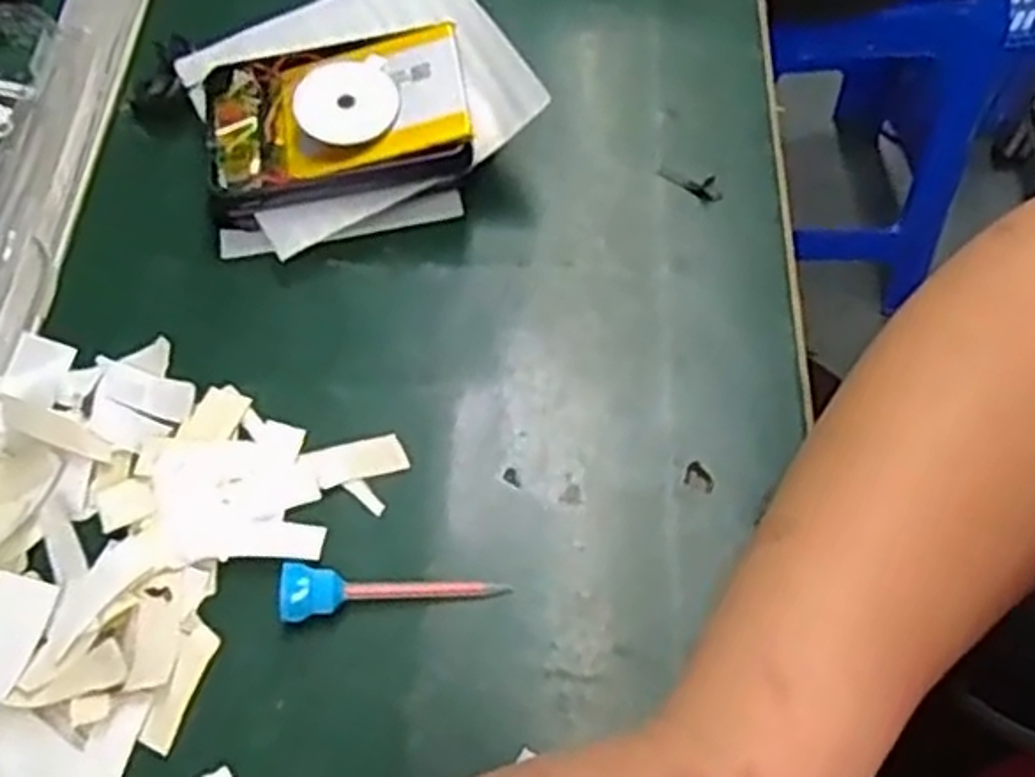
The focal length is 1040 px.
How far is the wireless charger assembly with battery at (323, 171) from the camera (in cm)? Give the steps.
Opposite edges: (209, 152), (466, 103)
Actual size ≈ 10.7 cm
Size in the image = √((466 - 209)² + (152 - 103)²) = 262 px
Distance from the camera = focal length · actual size / size in the image = 1040 · 10.7 / 262 = 42.5 cm
